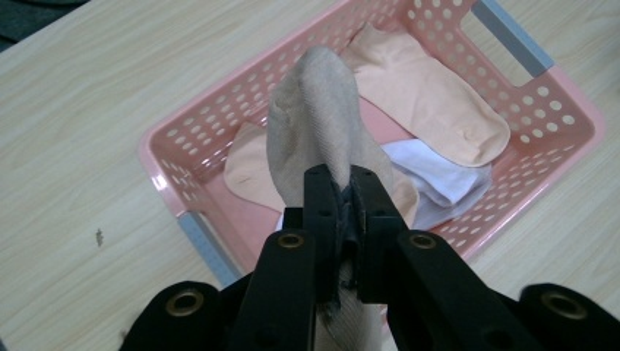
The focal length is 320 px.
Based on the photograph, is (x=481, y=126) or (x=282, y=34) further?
(x=282, y=34)

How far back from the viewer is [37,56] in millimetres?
321

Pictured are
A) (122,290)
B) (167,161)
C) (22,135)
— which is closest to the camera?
(167,161)

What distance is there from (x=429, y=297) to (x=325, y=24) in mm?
249

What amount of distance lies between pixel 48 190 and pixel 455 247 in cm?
36.2

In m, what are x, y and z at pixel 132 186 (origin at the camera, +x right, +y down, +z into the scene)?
(-0.170, 0.010, 0.302)

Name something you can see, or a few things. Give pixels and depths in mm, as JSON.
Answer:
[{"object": "beige sock", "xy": [322, 116], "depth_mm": 115}]

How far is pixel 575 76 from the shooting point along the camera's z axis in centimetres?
34.3

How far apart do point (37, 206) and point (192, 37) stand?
0.729 ft

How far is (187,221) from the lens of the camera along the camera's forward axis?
0.705ft

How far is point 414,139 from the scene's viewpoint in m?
0.31

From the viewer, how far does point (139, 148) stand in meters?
0.22

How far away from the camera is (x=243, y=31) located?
0.34m

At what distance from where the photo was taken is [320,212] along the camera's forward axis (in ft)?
0.28

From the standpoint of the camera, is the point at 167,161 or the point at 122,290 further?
the point at 122,290

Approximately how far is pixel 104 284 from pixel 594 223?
0.47 metres

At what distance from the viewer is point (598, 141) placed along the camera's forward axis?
241 mm

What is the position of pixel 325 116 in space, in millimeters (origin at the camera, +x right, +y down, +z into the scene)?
(6, -21, 115)
